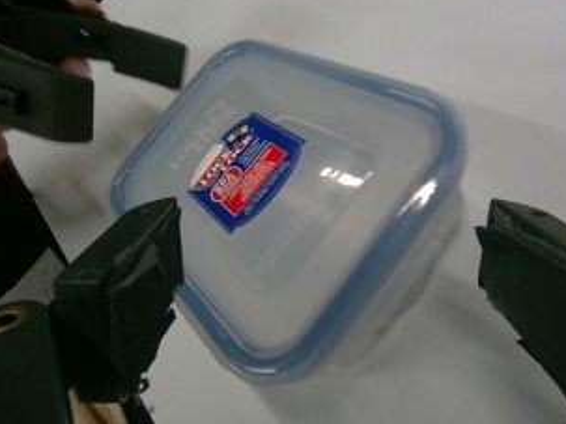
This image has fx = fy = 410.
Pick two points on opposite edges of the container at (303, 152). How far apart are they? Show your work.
Actual span ≈ 12.6 cm
Opposite edges: (172, 103), (413, 297)
Span in the image = √((413 - 172)² + (297 - 103)²) = 309 px
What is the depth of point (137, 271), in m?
0.073
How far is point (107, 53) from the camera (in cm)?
21.7
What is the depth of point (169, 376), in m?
0.180
